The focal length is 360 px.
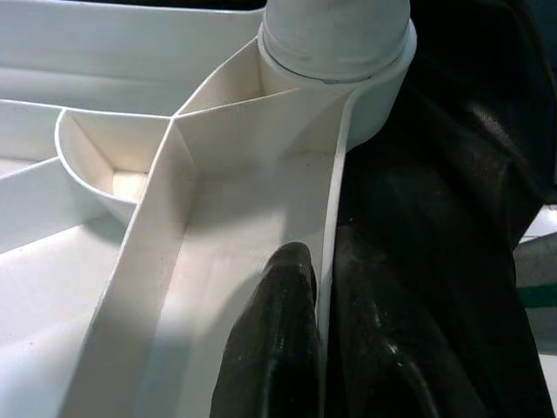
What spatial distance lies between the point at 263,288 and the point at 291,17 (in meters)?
0.082

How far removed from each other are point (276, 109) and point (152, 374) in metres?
0.096

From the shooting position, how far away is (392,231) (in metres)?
0.115

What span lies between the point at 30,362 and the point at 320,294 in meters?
0.104

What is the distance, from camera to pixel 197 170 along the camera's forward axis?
0.143 m

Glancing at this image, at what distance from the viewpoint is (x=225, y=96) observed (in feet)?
0.467

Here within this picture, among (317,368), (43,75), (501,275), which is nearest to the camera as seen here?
(317,368)

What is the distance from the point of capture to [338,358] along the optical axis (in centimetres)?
7.4

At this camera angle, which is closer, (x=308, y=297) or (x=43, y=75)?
(x=308, y=297)

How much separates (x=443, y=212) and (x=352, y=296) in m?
0.068

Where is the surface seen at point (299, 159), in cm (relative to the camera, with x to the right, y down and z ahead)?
(0.6, -1.9, 14.0)

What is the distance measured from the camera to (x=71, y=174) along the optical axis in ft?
0.409

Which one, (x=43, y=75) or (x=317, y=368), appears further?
(x=43, y=75)

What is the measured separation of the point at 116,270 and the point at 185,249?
34mm

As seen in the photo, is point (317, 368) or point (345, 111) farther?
point (345, 111)

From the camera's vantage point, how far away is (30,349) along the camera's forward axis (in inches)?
4.62

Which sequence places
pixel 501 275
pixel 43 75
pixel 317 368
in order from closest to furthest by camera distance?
pixel 317 368 → pixel 501 275 → pixel 43 75

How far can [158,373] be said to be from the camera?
4.22 inches

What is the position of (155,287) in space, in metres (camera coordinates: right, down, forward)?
(-0.042, 0.026, 0.115)

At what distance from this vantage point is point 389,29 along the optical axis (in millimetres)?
106

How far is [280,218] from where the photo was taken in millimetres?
131

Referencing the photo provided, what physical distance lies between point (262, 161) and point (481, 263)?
86 millimetres

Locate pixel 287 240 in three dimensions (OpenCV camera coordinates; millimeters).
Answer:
(1, 12, 124)
